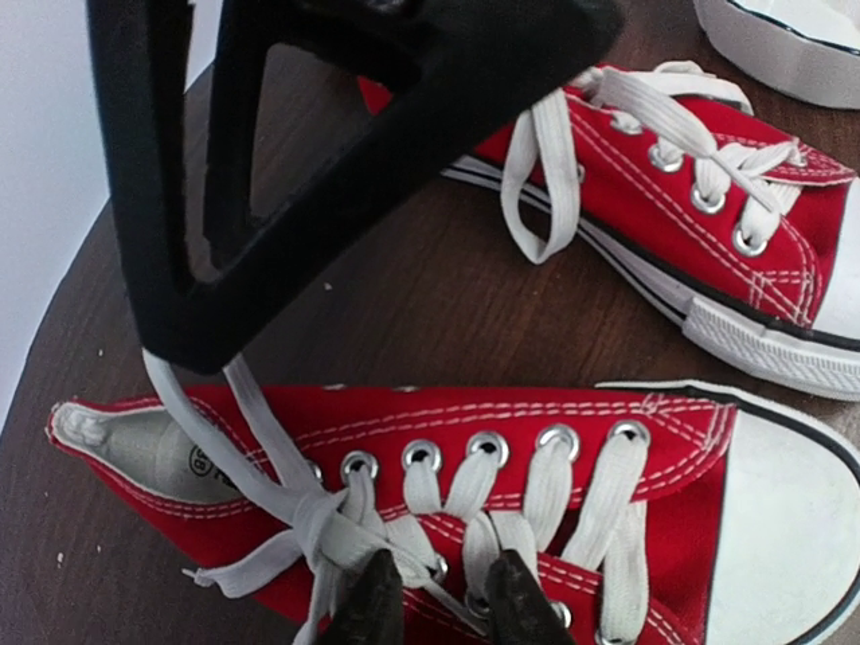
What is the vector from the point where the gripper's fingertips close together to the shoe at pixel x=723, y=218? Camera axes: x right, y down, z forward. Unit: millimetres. 73, -84, 7
